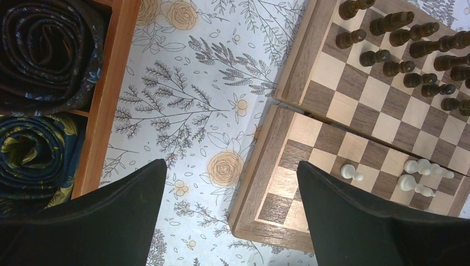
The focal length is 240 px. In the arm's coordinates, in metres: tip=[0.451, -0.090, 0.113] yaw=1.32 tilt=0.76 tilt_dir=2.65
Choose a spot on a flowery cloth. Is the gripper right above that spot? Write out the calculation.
Flowery cloth: pixel (183, 111)
Spot straight below the gripper: (211, 139)
Gap right in the image ≈ -0.027 m
Gap up in the image ≈ 0.030 m
Image right, in the arm's axes = (cos(yaw), sin(yaw)) = (cos(1.32), sin(1.32)) = (0.248, 0.969)
Image up, in the arm's axes = (-sin(yaw), cos(yaw)) = (-0.969, 0.248)
Move = gap right × image right + gap up × image up = -0.027 × (0.248, 0.969) + 0.030 × (-0.969, 0.248) = (-0.036, -0.019) m
New position = tip + move = (0.451, -0.090) + (-0.036, -0.019) = (0.415, -0.109) m
Length of the move = √((-0.036)² + (-0.019)²) = 0.041 m
Lined up (within 0.02 m)? 0.041 ≥ 0.02, so no
